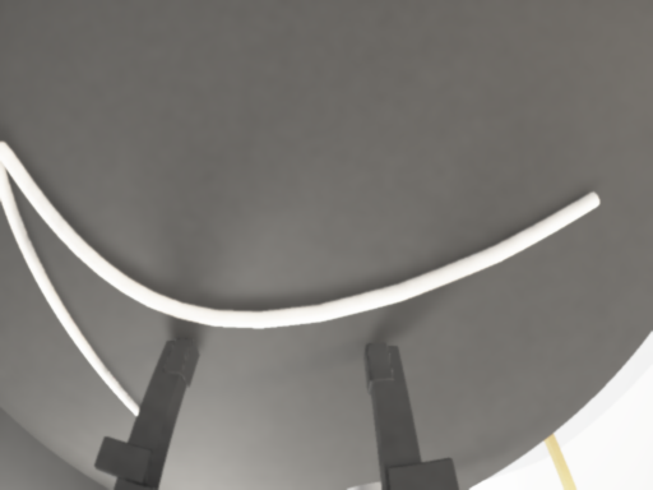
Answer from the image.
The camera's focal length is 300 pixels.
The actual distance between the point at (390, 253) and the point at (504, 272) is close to 2.3 inches.
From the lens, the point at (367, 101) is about 3.2 inches away.
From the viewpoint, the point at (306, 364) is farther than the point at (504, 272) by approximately 1.0 inches.
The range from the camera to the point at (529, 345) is 6.1 inches.
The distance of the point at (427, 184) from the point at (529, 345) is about 5.5 inches.
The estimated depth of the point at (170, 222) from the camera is 3.9 inches.
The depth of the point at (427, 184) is 3.8 inches.
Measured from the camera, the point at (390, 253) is 4.4 inches away.
